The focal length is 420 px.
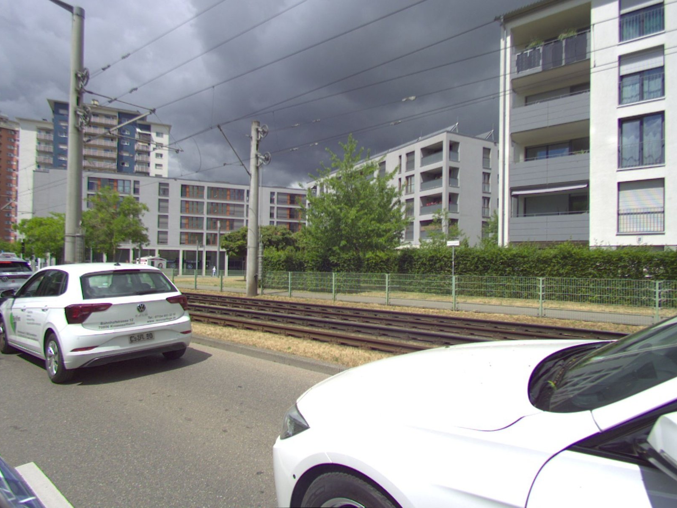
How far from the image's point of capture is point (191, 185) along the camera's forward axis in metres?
75.8

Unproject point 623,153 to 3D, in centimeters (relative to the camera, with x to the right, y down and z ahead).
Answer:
(1253, -426, 1888)

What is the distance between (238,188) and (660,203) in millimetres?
70021

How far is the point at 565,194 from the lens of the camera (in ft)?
73.0

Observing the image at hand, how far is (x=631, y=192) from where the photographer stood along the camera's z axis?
61.0 ft

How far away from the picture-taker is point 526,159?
2360cm

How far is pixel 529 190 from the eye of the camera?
70.1ft

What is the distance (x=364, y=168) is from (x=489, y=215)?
33.2m

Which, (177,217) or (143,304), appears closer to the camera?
(143,304)

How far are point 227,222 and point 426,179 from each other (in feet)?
138

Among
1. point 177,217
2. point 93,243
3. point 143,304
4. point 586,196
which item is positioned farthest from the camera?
point 177,217

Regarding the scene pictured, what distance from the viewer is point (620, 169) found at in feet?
61.5

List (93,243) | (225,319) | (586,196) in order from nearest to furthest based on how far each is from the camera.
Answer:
(225,319) → (586,196) → (93,243)

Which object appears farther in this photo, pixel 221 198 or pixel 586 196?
pixel 221 198

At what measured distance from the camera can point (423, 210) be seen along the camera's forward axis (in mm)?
49500

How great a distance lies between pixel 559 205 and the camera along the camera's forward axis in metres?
22.4

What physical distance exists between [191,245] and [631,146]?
69453 mm

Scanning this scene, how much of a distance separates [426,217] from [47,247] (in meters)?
45.8

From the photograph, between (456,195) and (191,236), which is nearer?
(456,195)

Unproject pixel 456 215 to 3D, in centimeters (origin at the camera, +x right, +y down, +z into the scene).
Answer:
(1292, -415, 4680)

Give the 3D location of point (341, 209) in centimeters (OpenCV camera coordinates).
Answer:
(10, -205, 2009)

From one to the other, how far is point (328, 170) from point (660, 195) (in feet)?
47.8

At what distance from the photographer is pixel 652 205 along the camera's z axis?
18108 millimetres
